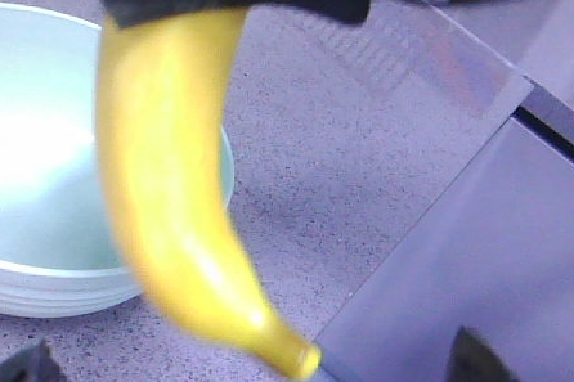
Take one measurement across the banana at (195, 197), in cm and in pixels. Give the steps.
Actual size ≈ 9.7 cm
Edges: (157, 20), (227, 343)
Size in the image = √((227 - 157)² + (343 - 20)²) = 330 px
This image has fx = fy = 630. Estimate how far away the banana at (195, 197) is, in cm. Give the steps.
Distance = focal length · actual size / size in the image = 630 · 9.7 / 330 = 18.5 cm
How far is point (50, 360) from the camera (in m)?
0.099
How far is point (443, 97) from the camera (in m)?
0.743
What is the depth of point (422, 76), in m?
0.755
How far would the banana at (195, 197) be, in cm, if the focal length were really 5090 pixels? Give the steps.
Distance = focal length · actual size / size in the image = 5090 · 9.7 / 330 = 149.6 cm
